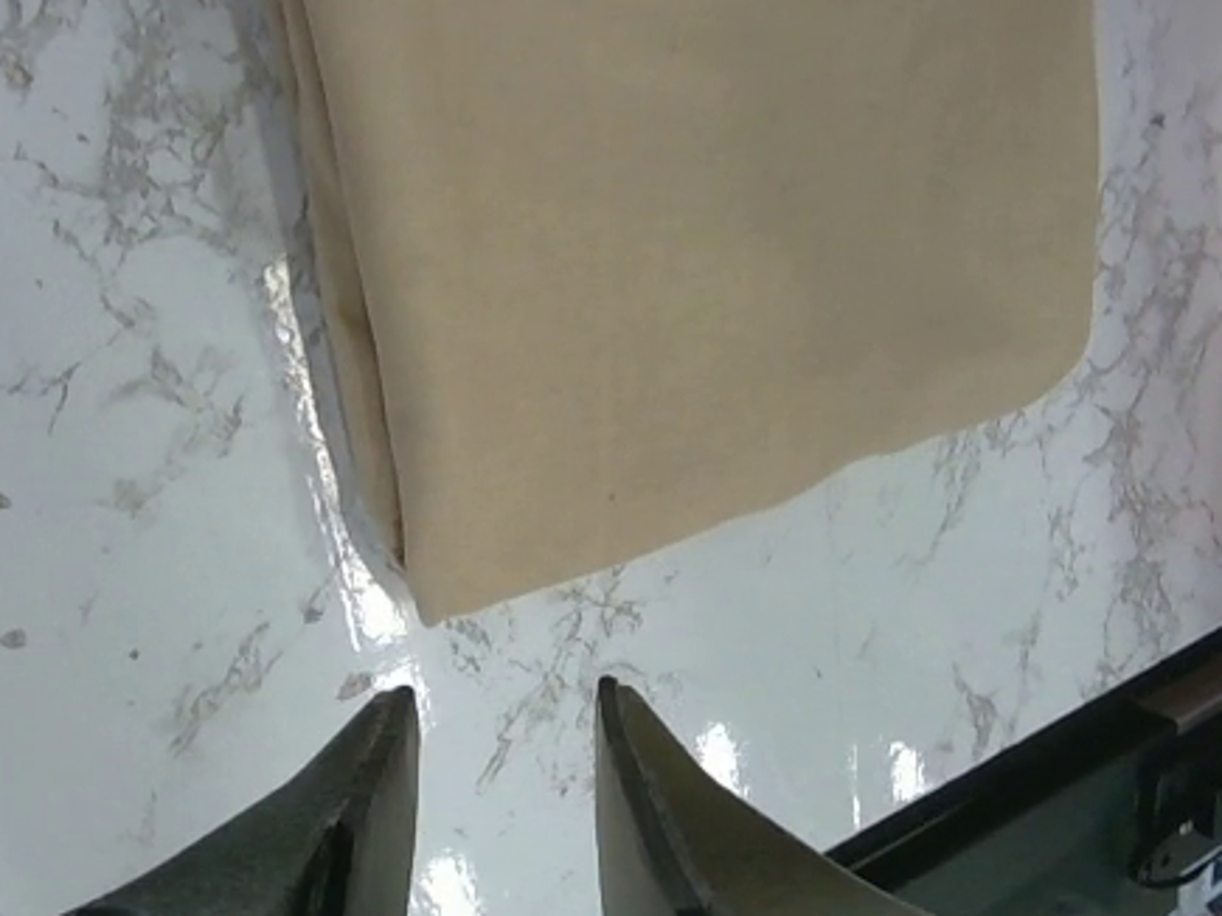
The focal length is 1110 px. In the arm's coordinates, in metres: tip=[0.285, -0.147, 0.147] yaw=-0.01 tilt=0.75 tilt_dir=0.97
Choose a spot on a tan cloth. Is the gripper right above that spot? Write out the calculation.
Tan cloth: pixel (706, 186)
Where the gripper would land: (245, 507)
Error right in the picture ≈ 0.114 m
Error up in the picture ≈ 0.075 m
Picture right, in the arm's axes = (cos(yaw), sin(yaw)) = (cos(-0.01), sin(-0.01)) = (1.000, -0.010)
Picture up, in the arm's axes = (-sin(yaw), cos(yaw)) = (0.010, 1.000)
Move = error right × picture right + error up × picture up = 0.114 × (1.000, -0.010) + 0.075 × (0.010, 1.000) = (0.115, 0.074) m
Target = tip + move = (0.285, -0.147) + (0.115, 0.074) = (0.400, -0.073) m
Length of the move = √(0.115² + 0.074²) = 0.137 m
Lined up (within 0.02 m)? 0.137 ≥ 0.02, so no
